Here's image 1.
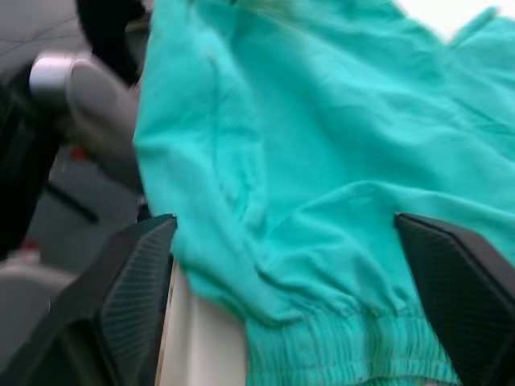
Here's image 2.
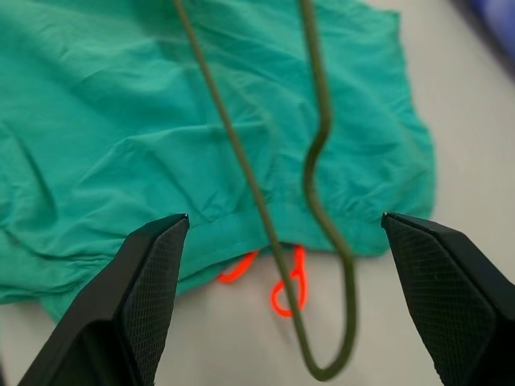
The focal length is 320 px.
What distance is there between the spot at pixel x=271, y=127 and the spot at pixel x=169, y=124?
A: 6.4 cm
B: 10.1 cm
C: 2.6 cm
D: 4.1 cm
A
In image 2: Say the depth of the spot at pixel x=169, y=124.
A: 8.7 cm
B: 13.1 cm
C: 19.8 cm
C
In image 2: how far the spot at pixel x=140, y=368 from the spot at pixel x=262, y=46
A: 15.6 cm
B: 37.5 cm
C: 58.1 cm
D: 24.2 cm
D
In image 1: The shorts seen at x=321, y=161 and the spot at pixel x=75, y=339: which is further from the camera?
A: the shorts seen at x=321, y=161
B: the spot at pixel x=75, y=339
A
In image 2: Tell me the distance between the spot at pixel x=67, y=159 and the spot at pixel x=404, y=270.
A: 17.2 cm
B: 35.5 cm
A
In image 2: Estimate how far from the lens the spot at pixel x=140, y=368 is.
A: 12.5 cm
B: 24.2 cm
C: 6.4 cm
C
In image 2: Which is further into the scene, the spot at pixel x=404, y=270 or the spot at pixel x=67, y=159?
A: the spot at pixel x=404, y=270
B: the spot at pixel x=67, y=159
B
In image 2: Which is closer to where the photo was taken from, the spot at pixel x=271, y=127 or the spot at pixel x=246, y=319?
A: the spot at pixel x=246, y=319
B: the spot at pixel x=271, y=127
A
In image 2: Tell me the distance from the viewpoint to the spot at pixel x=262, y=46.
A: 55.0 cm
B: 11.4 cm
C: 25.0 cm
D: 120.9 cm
C
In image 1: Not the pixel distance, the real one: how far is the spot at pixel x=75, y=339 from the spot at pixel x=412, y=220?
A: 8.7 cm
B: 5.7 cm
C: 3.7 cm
A
